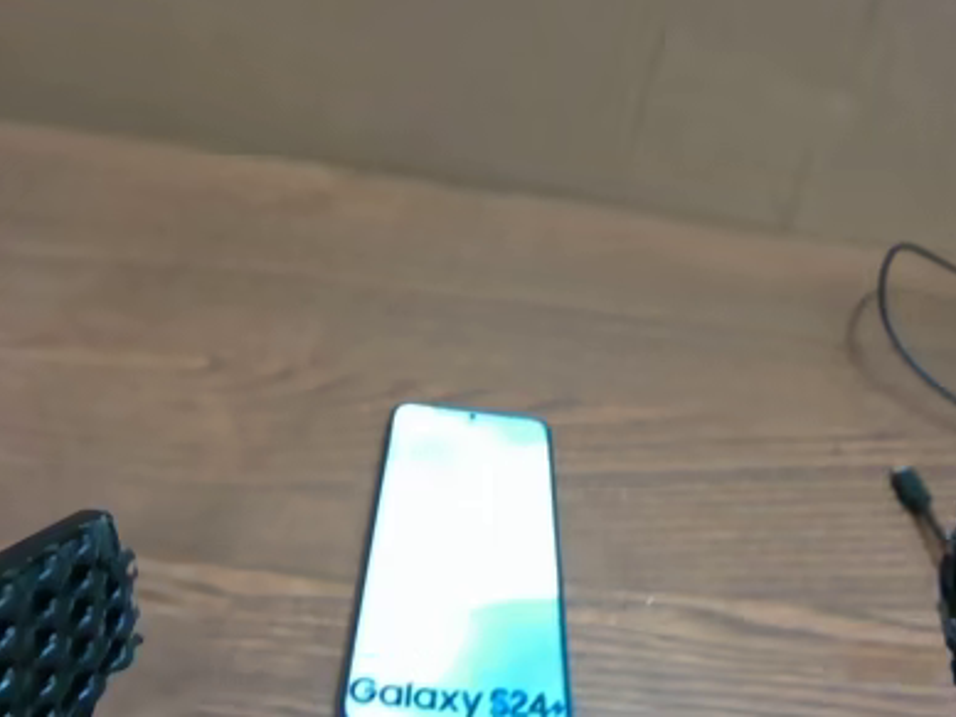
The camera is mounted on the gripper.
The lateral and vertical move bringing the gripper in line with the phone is two centimetres to the left and sixteen centimetres down.
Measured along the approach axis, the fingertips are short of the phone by thirteen centimetres.
